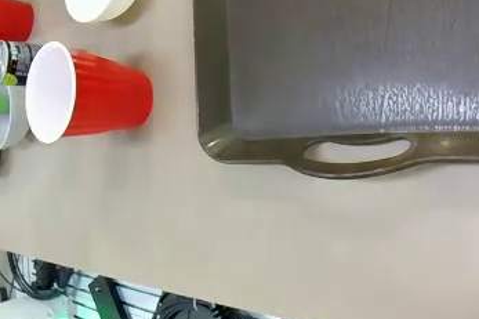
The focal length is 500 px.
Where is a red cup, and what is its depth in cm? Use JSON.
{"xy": [82, 93], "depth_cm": 43.8}
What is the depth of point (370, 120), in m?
0.339
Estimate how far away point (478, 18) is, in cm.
26.7
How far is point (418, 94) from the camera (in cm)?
30.8
